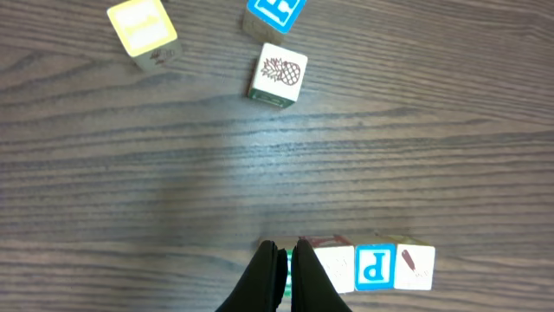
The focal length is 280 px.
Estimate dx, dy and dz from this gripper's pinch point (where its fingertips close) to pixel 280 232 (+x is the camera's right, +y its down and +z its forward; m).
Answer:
(0.002, 0.022, 0.113)

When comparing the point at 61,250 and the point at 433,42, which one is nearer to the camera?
the point at 61,250

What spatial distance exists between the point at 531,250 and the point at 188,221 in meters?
0.302

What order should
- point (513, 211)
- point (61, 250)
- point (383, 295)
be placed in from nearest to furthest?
point (61, 250), point (383, 295), point (513, 211)

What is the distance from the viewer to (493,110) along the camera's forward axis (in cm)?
24.7

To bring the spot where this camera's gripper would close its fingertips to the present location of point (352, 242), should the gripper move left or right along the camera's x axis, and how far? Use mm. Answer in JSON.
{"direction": "right", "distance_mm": 53}

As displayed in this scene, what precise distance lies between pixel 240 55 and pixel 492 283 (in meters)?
0.289

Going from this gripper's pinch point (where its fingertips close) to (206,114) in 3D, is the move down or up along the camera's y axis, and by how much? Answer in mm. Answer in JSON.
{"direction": "up", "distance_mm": 63}

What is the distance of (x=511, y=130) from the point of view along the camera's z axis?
25.0cm

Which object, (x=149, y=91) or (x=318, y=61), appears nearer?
(x=149, y=91)

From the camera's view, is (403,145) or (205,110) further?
(403,145)

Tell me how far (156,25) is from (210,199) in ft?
0.378

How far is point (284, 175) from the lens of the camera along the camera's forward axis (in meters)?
0.210

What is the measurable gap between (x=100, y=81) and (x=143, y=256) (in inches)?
4.75

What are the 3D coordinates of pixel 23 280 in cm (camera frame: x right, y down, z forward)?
(-16.0, 7.8, 17.6)

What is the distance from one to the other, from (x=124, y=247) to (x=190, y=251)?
4.3 centimetres

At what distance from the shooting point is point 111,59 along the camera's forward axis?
0.187m

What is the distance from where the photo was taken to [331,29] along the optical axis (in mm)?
217

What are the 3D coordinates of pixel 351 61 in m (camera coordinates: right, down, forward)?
(0.057, -0.074, 0.220)

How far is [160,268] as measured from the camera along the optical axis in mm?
192

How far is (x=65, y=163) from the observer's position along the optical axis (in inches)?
7.12

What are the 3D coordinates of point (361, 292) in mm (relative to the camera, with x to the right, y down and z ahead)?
(66, 107, 221)

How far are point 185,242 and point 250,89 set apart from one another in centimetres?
11.4

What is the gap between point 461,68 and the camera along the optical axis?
24.0 cm

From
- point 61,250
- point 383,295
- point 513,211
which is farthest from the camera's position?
point 513,211

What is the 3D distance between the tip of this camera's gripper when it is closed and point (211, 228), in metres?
0.115

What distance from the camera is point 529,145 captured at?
0.254 meters
